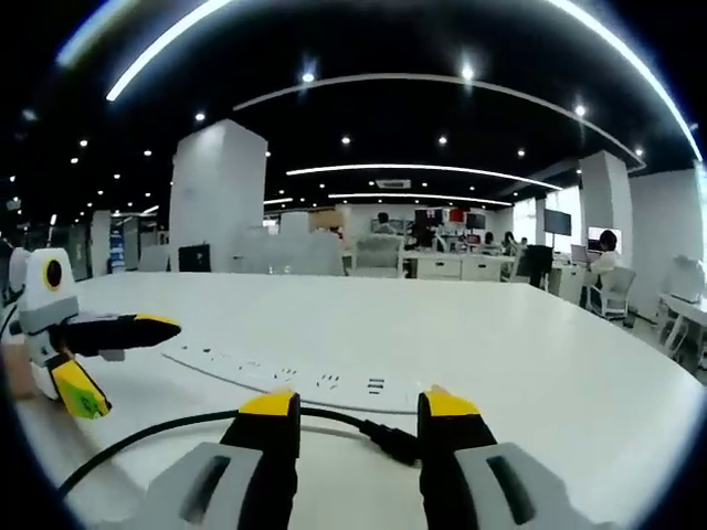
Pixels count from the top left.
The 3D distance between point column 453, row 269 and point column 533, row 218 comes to 4.68 m.
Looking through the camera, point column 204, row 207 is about 2.23 m away.
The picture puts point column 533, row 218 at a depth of 4.56 m.
